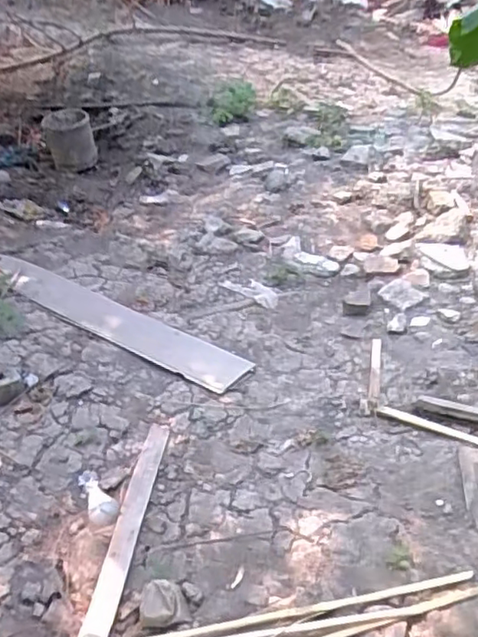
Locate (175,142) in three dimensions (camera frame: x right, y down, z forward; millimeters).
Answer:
(-235, -655, 2294)

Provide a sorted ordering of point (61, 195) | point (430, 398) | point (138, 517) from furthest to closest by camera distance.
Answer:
point (61, 195) > point (430, 398) > point (138, 517)

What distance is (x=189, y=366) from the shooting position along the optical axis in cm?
124.6

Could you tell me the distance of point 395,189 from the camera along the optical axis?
181.9cm

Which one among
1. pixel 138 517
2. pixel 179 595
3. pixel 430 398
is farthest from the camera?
pixel 430 398

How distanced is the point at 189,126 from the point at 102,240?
0.75 meters

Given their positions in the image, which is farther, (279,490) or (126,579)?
(279,490)

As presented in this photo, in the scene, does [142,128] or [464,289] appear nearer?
[464,289]

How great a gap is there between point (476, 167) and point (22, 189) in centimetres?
148.7

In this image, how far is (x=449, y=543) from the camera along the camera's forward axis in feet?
3.07

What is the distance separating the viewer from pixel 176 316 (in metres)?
1.43

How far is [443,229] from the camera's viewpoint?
161.5 centimetres

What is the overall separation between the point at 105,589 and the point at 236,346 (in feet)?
1.94

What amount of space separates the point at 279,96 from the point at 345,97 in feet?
1.12

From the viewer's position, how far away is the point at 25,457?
1.06 meters

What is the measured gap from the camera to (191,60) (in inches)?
105.98

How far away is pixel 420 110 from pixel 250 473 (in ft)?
6.56

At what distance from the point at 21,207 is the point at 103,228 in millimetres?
351

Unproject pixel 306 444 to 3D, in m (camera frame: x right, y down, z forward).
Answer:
(0.122, 0.231, 1.105)

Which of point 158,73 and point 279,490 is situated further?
point 158,73

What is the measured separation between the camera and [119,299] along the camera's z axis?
1492mm

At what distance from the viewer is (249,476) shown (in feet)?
3.43

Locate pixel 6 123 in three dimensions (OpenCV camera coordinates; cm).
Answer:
(-89.3, -75.1, 238.0)
